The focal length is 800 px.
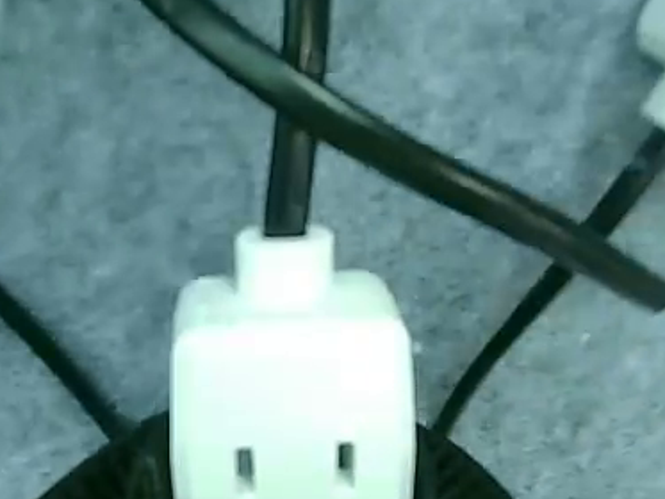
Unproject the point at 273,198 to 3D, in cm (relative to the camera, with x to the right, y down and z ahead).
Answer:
(-0.7, -0.6, 9.8)

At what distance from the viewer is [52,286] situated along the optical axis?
0.421 feet

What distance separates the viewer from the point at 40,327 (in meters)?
0.13

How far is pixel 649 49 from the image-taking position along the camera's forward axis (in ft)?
0.39

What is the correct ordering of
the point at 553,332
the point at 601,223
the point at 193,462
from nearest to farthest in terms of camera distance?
1. the point at 193,462
2. the point at 601,223
3. the point at 553,332

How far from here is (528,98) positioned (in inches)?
5.00

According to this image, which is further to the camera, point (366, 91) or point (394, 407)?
point (366, 91)

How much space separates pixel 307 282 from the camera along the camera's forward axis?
0.333ft

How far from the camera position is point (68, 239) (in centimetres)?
12.5

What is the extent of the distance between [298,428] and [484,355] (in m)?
0.05

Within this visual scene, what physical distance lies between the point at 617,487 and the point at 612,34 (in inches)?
3.58

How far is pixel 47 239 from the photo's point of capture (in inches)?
4.92

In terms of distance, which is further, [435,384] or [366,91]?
[435,384]

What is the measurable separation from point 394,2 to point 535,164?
0.04m

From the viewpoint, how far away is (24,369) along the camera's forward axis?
0.441 feet

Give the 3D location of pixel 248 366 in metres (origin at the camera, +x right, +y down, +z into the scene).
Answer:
(-0.010, 0.014, 0.098)

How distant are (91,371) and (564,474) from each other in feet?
0.31

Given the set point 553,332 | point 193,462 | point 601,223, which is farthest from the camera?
point 553,332

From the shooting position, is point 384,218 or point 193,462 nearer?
point 193,462

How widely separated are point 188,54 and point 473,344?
71 millimetres

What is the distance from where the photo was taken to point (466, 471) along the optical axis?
0.11m

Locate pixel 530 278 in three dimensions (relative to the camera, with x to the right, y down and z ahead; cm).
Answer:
(3.4, 0.5, 14.1)

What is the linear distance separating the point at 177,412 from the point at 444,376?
0.06m
